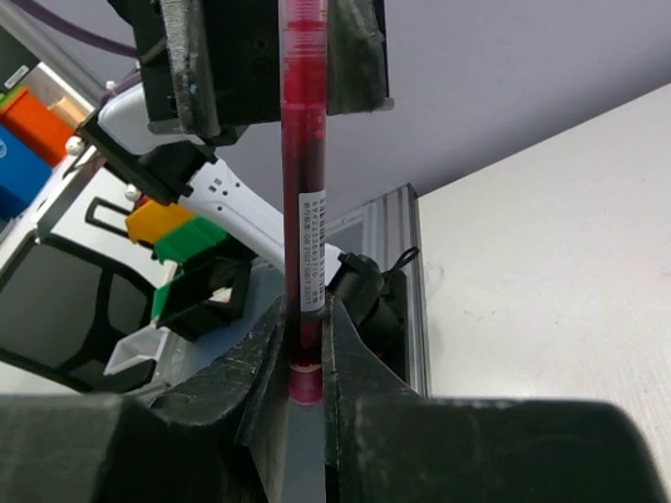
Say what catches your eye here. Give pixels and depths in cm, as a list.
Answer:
- red pen (304, 173): 10.4 cm

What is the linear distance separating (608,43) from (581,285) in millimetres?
350

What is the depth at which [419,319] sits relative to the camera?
0.666 m

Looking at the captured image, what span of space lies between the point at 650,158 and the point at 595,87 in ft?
0.524

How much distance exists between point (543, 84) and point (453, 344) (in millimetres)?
402

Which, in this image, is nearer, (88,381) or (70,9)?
(70,9)

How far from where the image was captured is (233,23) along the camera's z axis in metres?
0.166

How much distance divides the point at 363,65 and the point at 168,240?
969mm

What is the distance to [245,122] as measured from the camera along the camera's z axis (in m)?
0.176

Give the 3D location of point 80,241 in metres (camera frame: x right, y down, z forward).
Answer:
(-0.934, -0.037, 1.780)

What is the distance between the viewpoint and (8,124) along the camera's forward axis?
203.9cm

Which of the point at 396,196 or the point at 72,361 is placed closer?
the point at 396,196

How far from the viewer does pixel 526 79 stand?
28.01 inches

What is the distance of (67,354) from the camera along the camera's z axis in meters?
1.383

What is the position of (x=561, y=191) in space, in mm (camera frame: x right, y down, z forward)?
(301, -81, 661)

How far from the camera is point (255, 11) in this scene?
16.5 centimetres

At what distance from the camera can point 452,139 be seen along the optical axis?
79.2 centimetres

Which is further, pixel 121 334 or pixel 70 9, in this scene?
pixel 121 334
